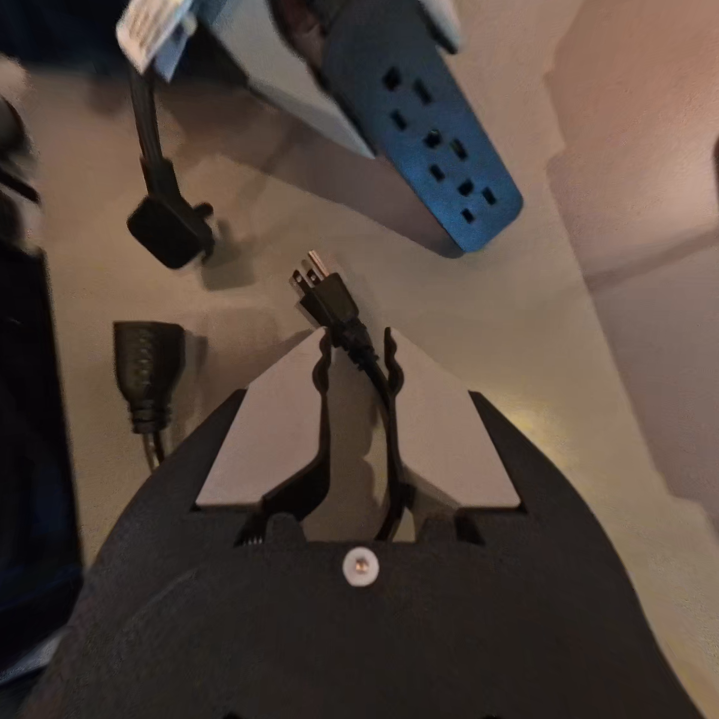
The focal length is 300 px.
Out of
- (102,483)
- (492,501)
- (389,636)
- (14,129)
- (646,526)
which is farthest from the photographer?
(14,129)

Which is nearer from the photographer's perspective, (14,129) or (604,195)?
(604,195)

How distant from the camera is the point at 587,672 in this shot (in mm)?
40

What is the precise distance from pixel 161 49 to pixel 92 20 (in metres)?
0.144

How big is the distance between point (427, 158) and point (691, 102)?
0.659 feet

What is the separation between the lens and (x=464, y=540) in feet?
0.211

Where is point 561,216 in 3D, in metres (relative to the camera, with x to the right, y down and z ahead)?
(0.127, -0.090, 0.190)

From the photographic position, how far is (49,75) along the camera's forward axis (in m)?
0.220

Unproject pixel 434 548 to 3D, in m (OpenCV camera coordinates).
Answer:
(0.013, 0.033, 0.052)

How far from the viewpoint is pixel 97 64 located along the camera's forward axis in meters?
0.218

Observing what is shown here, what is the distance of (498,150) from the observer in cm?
19.7

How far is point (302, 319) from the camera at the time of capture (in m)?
0.192

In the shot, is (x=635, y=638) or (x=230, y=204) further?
(x=230, y=204)

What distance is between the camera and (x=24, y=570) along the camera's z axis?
25.5 centimetres

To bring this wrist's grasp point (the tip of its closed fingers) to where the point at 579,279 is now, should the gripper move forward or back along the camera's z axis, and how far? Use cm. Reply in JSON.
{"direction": "forward", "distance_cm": 3.2}

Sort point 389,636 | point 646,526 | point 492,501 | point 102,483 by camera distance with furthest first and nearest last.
point 102,483 → point 646,526 → point 492,501 → point 389,636

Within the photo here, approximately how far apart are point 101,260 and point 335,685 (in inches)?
10.27

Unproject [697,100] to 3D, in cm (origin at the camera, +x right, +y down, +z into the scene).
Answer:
(21.7, -16.6, 19.3)

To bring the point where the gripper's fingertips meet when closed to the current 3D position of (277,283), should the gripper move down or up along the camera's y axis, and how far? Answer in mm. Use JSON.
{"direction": "up", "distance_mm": 35}

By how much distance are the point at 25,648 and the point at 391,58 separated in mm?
649

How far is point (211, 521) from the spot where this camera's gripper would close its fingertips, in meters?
0.108

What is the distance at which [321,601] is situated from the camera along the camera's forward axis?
0.046 metres

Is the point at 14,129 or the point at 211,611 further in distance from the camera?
the point at 14,129

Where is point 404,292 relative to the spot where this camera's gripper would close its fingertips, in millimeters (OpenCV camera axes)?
(29, -28, 37)

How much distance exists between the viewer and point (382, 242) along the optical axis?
0.194 metres

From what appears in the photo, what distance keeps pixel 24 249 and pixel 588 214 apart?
55.1 centimetres

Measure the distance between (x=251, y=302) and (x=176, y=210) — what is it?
6.1 centimetres
